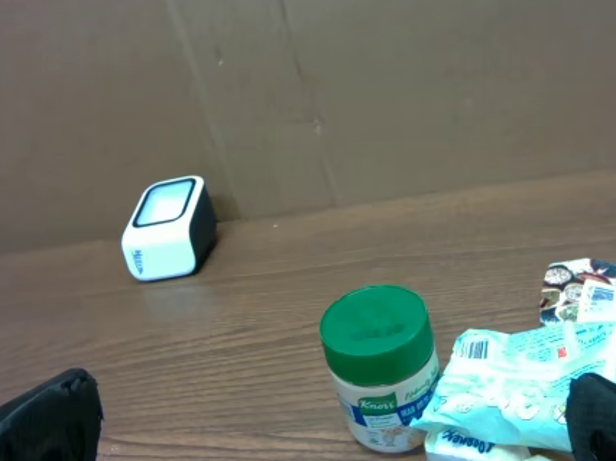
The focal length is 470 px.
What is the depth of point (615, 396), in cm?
7.9
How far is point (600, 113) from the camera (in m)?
0.543
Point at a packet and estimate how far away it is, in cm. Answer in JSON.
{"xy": [498, 401], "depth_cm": 24.1}
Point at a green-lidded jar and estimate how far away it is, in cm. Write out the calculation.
Pixel: (375, 328)
Endpoints: (366, 288), (402, 450)
Span in pixels = sqrt((402 - 366)^2 + (450 - 288)^2) = 166 px
Real span: about 9.8 cm
Distance from the camera = focal length * real span / span in pixels = 470 * 9.8 / 166 = 27.7 cm
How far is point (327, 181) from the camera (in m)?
0.650
